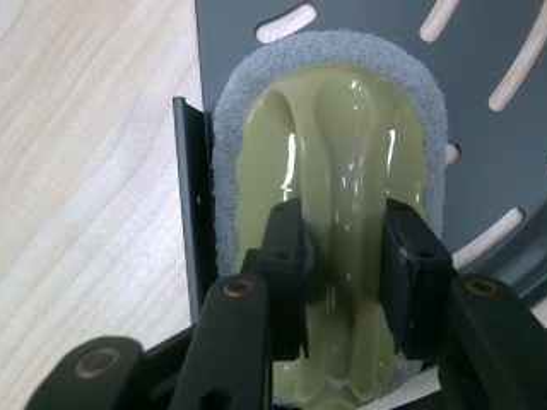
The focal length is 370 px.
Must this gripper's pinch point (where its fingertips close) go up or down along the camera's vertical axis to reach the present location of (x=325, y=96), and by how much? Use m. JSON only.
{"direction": "up", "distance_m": 0.035}

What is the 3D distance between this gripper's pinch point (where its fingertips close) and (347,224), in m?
0.022

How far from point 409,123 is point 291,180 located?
38 mm

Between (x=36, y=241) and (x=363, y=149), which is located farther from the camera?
(x=36, y=241)

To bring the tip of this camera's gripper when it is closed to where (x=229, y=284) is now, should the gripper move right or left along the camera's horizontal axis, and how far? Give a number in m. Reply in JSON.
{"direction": "left", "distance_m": 0.027}

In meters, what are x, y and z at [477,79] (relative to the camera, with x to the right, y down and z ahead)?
(0.084, -0.052, 0.146)

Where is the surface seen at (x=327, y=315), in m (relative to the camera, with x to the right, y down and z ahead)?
(0.014, 0.028, 0.093)

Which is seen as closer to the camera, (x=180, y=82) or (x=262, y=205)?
(x=262, y=205)

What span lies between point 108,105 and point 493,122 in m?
0.158

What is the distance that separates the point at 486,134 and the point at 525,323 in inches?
4.44

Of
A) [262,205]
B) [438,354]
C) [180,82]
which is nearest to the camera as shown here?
[438,354]

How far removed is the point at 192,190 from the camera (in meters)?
0.121

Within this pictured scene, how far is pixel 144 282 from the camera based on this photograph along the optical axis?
162mm

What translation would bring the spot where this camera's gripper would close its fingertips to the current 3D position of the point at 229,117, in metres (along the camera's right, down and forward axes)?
(-0.034, -0.038, 0.016)

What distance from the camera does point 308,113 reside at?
92 millimetres

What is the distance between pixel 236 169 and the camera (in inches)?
4.68

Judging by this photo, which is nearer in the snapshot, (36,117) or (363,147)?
(363,147)

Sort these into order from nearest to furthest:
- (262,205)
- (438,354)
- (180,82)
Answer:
(438,354)
(262,205)
(180,82)

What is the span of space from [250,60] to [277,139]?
38 millimetres

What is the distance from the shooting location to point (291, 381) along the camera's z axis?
9.7cm

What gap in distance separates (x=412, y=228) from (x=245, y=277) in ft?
0.133

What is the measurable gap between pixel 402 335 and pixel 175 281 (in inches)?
4.28

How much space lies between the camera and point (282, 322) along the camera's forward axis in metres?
0.076

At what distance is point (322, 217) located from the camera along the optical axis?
0.298ft

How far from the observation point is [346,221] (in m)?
0.090

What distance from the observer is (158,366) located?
6.7 cm

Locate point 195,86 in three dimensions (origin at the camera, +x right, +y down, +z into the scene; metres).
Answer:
(-0.031, -0.048, 0.152)
